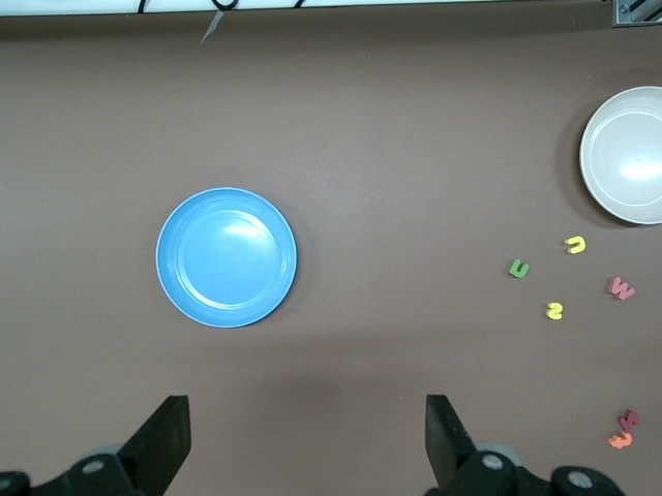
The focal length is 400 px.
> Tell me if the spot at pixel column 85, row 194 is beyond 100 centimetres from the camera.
no
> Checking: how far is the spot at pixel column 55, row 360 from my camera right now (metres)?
The camera is 0.584 metres from the spot at pixel column 55, row 360.
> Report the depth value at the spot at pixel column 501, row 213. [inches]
Around 23.3 inches.
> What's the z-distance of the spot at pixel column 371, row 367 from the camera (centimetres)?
Its depth is about 59.0 centimetres.
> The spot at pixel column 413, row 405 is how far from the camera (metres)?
Roughly 0.591 metres from the viewpoint.
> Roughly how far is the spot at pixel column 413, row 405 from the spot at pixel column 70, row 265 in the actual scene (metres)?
My estimate is 0.545 metres.
